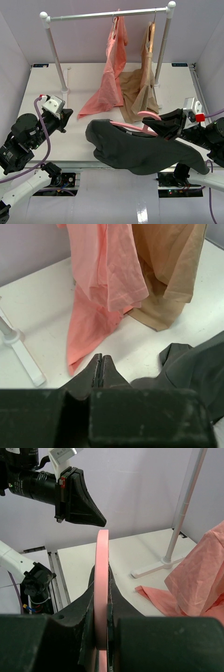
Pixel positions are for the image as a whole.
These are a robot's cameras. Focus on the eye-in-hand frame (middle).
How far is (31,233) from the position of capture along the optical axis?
61.6cm

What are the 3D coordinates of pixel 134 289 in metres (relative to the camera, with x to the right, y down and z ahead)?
(0.043, -0.089, 0.355)

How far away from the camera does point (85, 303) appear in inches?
23.18

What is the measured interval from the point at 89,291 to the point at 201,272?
466 mm

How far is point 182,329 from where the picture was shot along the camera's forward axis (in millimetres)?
549

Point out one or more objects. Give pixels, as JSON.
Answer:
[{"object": "t-shirt", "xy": [216, 373]}]

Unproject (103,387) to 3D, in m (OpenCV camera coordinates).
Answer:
(-0.004, 0.023, 0.082)

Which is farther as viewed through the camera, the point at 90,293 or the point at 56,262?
the point at 56,262

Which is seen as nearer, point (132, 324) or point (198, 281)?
point (132, 324)

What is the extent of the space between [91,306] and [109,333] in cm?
10.4

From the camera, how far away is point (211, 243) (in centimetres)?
74.6

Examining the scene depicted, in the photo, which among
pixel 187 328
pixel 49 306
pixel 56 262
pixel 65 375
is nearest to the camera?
pixel 65 375

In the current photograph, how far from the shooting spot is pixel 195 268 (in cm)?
39.0

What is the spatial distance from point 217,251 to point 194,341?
43.7 centimetres

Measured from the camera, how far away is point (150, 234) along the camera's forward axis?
1.627 feet

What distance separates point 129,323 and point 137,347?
8.4 cm

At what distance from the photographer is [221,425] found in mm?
416

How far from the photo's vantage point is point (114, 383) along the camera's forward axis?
0.285 ft
